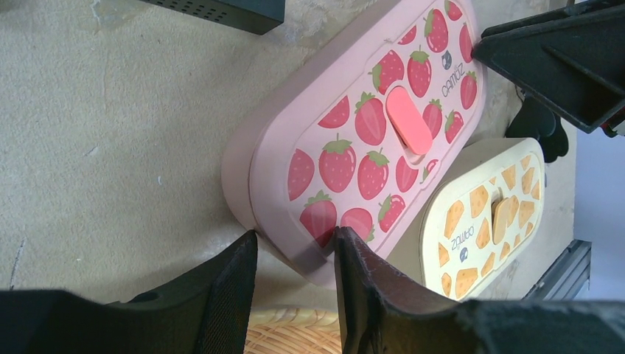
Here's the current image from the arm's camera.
How far would my fingertips travel in a straight line to get to the pink lunch box seen at 341,151?
Answer:
Approximately 42 mm.
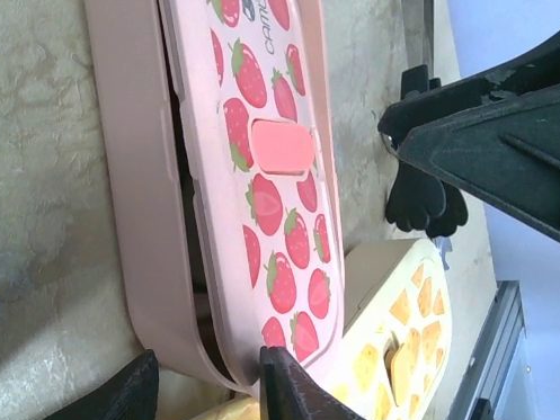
How far would my fingertips travel in a straight line to get to the pink lunch box seen at 215,113?
Answer:
Approximately 73 mm.
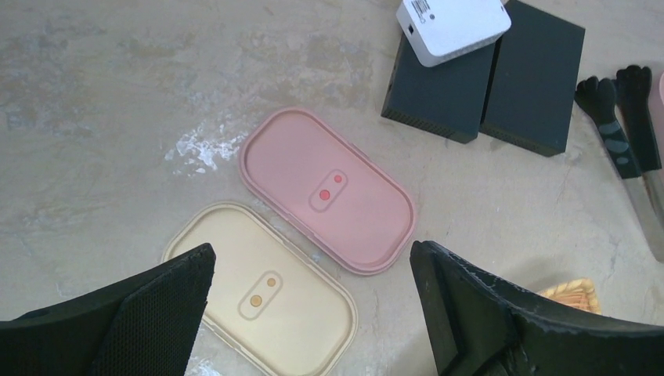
How far would my fingertips travel in a straight line to get to the wicker tray seen at 572,294?
Answer:
Approximately 308 mm.
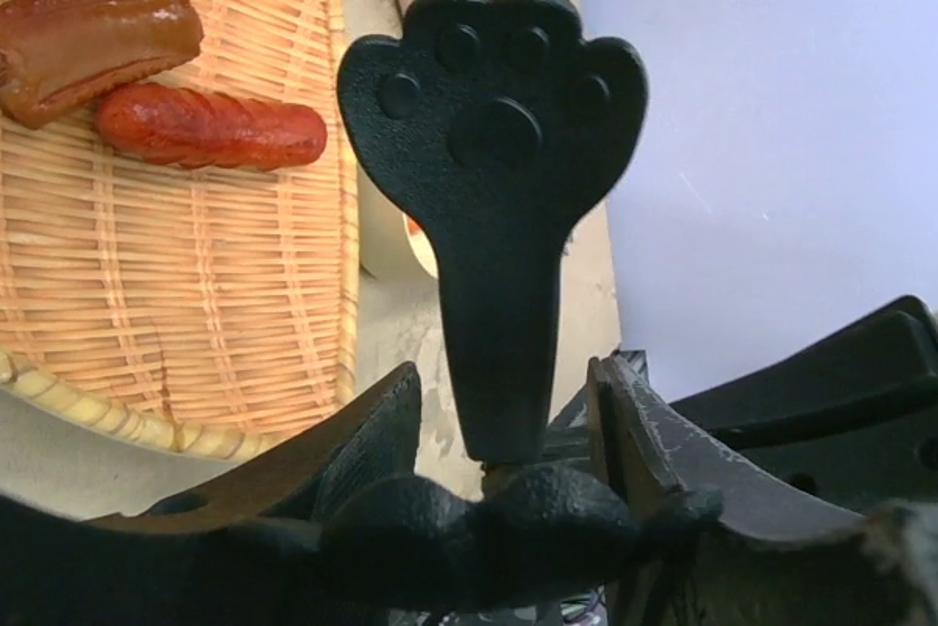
How far would my fingertips travel in a straight line to get to the wicker tray seen at 128,286?
Answer:
Approximately 160 mm.
